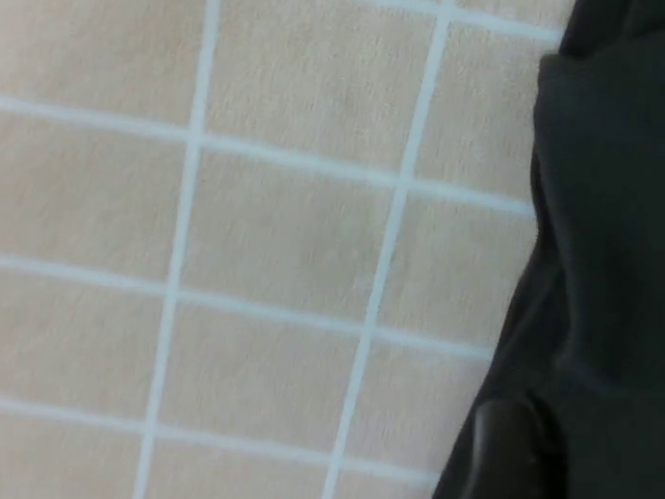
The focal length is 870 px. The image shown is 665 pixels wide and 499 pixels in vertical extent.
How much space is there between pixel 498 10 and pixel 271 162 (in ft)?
0.192

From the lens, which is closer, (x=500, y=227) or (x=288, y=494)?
(x=500, y=227)

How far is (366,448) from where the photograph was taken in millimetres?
223

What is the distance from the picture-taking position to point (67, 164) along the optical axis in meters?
0.196

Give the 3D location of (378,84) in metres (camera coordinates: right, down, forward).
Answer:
(0.010, -0.035, 0.185)

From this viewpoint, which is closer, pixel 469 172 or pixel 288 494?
pixel 469 172

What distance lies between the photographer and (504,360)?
0.675ft

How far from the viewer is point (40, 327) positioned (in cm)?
21.2

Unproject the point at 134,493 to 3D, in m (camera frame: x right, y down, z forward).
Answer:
(-0.051, 0.064, 0.231)

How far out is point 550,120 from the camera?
179 millimetres

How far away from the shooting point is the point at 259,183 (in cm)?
19.6

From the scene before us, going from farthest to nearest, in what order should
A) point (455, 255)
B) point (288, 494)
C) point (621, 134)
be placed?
1. point (288, 494)
2. point (455, 255)
3. point (621, 134)

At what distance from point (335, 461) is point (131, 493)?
0.054m

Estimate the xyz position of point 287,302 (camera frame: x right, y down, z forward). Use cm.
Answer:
(-1.1, 1.2, 20.7)

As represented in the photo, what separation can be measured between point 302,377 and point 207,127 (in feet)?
0.215

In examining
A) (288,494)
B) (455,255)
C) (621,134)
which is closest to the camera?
(621,134)

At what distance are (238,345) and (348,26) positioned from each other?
8.1 centimetres

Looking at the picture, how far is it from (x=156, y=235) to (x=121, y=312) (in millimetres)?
22

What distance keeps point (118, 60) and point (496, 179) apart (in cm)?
8.5

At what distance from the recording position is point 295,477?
22.7 cm

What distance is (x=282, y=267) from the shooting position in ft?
0.668

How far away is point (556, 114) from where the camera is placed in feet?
0.584

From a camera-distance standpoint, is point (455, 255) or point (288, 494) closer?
point (455, 255)
